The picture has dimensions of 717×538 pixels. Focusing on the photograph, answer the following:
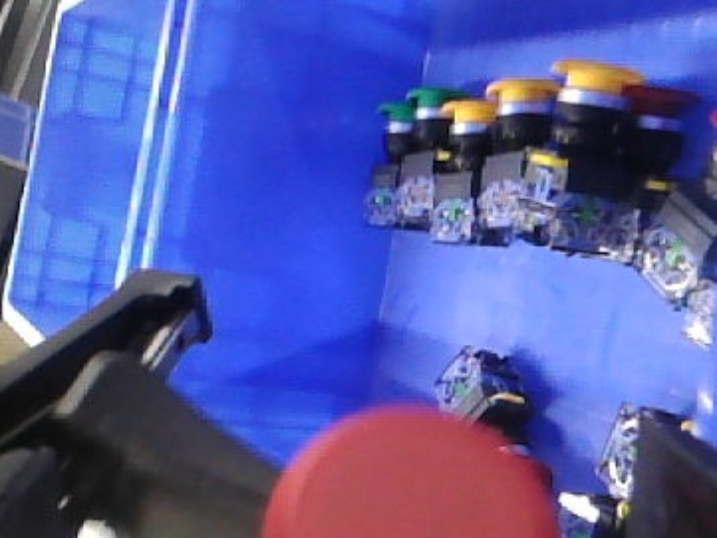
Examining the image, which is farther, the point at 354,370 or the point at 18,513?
the point at 354,370

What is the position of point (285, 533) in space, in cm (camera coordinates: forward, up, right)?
(10.7, -2.9, -0.8)

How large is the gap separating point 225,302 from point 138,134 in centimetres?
45.3

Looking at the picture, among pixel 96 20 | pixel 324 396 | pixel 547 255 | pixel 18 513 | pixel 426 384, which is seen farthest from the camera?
pixel 96 20

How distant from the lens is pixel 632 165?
0.410 m

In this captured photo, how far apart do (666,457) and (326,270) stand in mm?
496

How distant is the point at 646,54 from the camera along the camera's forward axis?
0.437 meters

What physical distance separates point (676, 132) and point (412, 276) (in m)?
0.213

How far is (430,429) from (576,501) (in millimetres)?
300

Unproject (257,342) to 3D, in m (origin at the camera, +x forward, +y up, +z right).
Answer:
(0.583, -0.044, -0.061)

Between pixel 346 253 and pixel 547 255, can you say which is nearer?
pixel 547 255

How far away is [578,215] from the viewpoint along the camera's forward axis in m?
0.404

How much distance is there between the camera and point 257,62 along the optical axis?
56.8cm

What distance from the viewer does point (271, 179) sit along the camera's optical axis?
1.898ft

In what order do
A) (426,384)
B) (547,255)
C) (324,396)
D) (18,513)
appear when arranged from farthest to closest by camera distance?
(324,396)
(426,384)
(547,255)
(18,513)

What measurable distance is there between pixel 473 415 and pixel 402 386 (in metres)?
0.107

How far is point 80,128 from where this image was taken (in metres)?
0.958

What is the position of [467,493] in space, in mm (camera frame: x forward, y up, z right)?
(108, -25, 12)

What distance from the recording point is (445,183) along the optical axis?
527 mm

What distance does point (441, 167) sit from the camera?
53.5cm

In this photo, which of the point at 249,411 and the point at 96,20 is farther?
the point at 96,20

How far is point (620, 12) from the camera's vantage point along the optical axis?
0.455 meters

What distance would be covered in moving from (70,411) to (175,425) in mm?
20
